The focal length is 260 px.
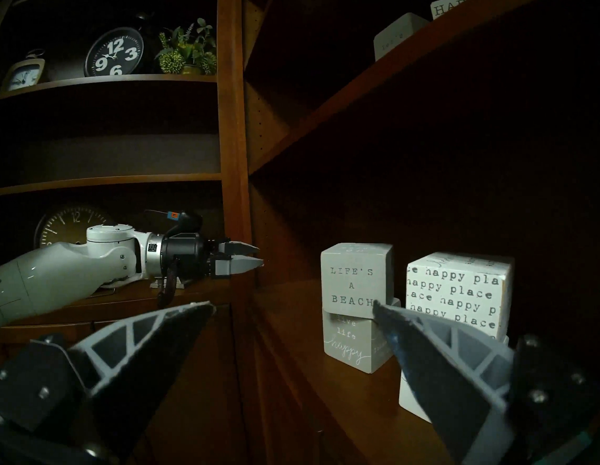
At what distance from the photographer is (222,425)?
710 millimetres

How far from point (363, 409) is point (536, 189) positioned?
0.34 metres

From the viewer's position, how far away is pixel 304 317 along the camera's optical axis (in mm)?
476

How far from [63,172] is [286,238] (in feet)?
2.52

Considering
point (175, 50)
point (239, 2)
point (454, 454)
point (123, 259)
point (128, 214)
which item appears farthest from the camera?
point (128, 214)

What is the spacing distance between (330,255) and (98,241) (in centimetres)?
35.2

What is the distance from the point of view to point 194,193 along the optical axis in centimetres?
84.7

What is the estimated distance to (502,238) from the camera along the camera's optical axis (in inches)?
13.56

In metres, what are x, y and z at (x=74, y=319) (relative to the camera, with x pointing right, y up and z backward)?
(-0.537, -0.206, -0.511)

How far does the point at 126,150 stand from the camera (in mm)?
775

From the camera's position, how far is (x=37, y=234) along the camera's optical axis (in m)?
0.61

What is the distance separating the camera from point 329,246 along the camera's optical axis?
29.01 inches

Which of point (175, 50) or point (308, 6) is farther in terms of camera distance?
point (175, 50)

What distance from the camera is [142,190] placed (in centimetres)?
74.8

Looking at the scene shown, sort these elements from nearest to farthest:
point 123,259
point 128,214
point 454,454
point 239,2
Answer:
1. point 454,454
2. point 123,259
3. point 239,2
4. point 128,214

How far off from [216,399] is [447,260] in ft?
2.52

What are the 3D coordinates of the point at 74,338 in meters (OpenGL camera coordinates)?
(-0.544, -0.255, -0.512)

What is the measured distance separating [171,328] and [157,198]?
0.85 meters

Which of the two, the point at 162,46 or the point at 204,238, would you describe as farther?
the point at 162,46

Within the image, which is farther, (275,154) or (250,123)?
(250,123)

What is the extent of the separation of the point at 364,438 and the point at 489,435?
0.21 meters

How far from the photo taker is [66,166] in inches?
27.76

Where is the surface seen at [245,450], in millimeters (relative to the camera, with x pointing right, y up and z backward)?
(-174, -720, -736)
